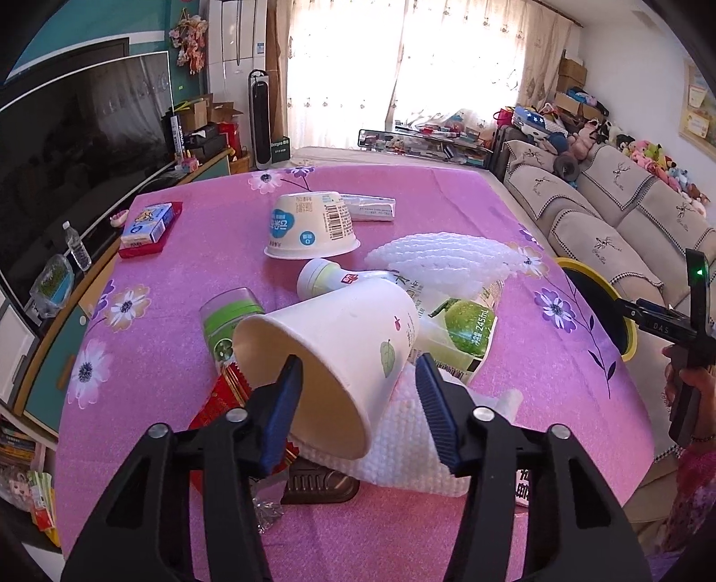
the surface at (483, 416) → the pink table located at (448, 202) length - 15 inches
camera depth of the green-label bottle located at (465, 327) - 6 inches
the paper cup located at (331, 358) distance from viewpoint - 4 inches
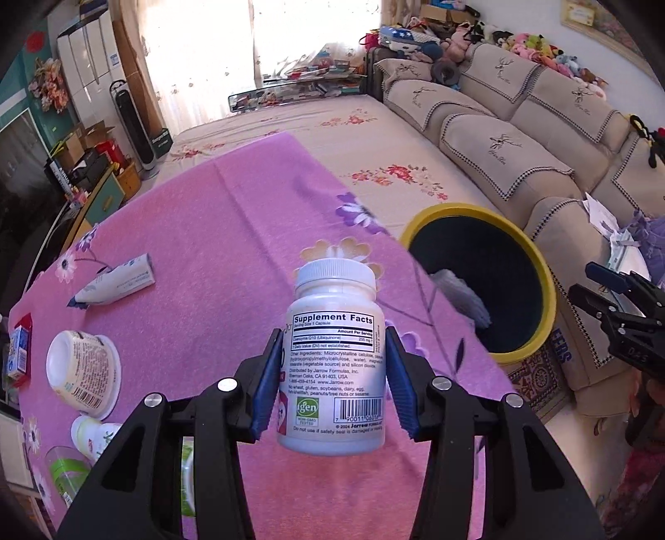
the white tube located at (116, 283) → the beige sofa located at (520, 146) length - 56 inches
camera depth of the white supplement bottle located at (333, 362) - 3 inches
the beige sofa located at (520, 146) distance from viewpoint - 33 inches
